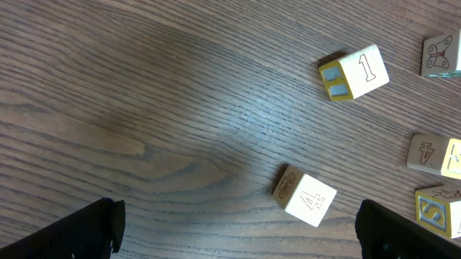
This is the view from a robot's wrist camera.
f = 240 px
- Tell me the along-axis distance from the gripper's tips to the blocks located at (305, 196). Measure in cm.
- Roughly 5.5 centimeters
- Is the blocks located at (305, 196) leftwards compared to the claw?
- No
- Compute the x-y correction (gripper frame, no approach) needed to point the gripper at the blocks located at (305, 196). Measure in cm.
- 5.2 centimeters to the right, 4.1 centimeters down
